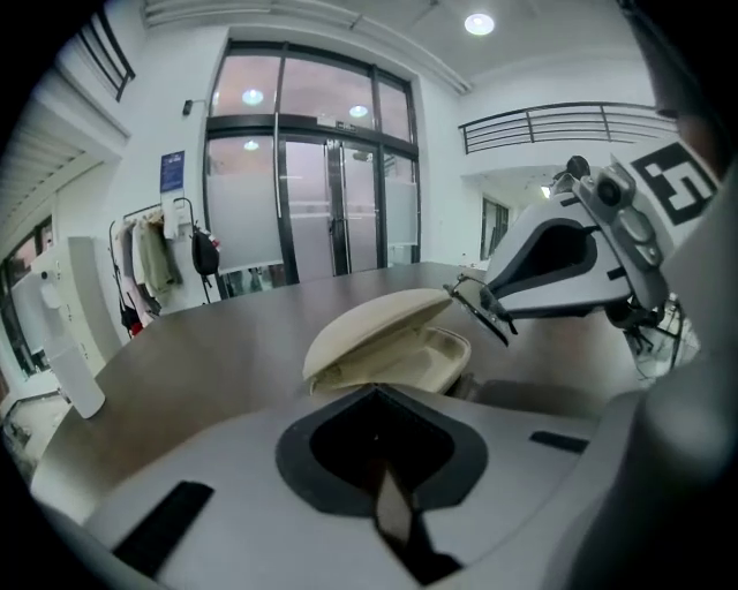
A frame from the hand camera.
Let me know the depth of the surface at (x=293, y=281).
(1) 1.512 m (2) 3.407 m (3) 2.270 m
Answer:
3
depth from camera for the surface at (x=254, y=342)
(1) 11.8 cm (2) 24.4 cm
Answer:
2
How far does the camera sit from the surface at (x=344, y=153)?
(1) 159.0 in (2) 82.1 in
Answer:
2
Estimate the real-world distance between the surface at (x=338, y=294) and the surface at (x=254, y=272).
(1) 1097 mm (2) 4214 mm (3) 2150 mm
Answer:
3
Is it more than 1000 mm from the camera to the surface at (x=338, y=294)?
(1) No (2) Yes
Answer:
1
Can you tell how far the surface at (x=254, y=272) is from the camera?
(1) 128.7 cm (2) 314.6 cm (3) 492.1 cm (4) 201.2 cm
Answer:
4
